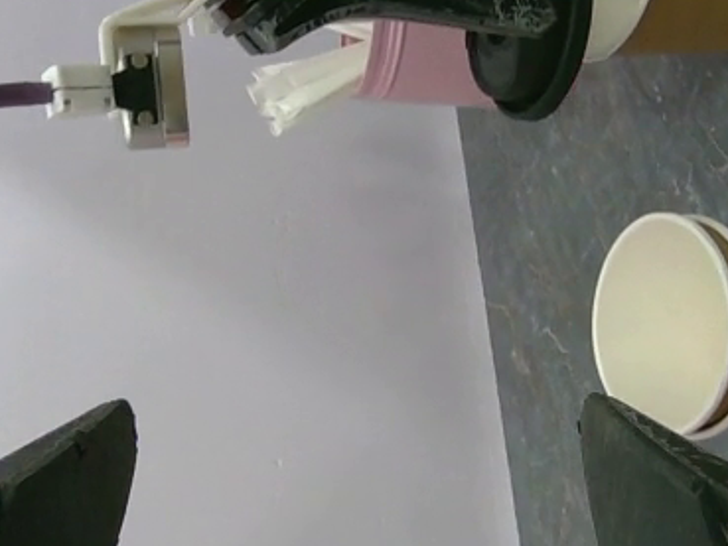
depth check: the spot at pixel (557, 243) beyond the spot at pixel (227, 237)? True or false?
false

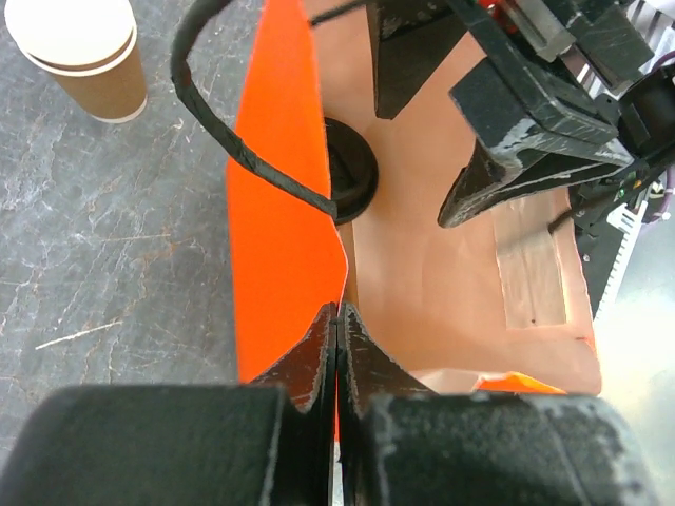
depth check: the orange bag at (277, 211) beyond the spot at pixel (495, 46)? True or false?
true

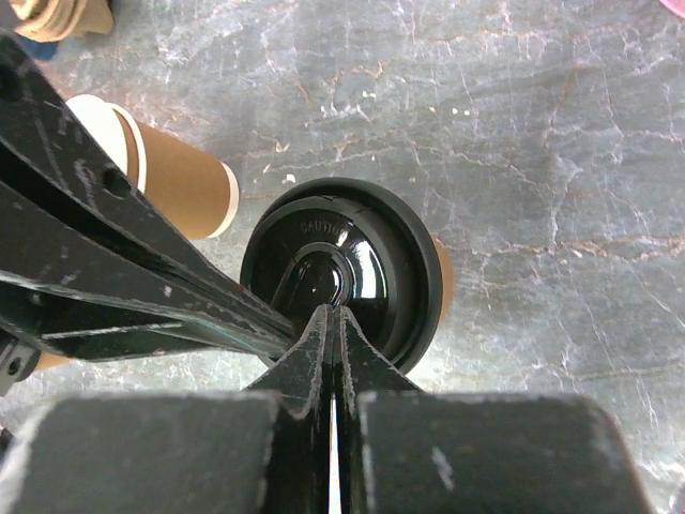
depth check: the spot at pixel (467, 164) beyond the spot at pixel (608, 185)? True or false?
true

